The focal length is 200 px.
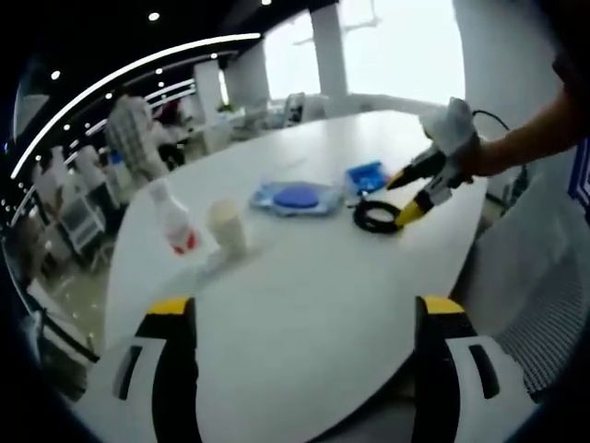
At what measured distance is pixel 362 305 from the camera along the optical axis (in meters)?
0.235

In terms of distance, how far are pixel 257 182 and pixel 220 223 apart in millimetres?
310

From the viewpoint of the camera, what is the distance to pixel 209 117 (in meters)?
4.451

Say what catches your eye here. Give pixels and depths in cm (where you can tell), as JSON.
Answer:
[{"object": "white pillar", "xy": [327, 45]}, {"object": "tabletop", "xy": [304, 277], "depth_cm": 28.8}]

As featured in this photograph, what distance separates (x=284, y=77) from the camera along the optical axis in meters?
3.296

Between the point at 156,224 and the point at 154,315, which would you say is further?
the point at 156,224

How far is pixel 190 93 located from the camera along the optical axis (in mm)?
4123

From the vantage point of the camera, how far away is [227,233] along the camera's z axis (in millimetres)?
304

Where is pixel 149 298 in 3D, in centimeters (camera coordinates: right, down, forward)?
(-28.7, 15.2, 26.1)

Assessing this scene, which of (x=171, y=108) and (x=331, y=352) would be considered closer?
(x=331, y=352)

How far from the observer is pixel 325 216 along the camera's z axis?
402 mm

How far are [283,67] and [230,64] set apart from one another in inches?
101.36

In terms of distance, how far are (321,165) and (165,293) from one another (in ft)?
1.839

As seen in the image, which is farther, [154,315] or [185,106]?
[185,106]

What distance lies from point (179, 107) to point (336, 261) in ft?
20.264

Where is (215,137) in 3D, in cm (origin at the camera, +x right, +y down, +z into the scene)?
(-139.5, -127.8, 273.2)

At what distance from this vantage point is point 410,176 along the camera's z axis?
0.280 meters

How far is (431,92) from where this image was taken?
1533 mm
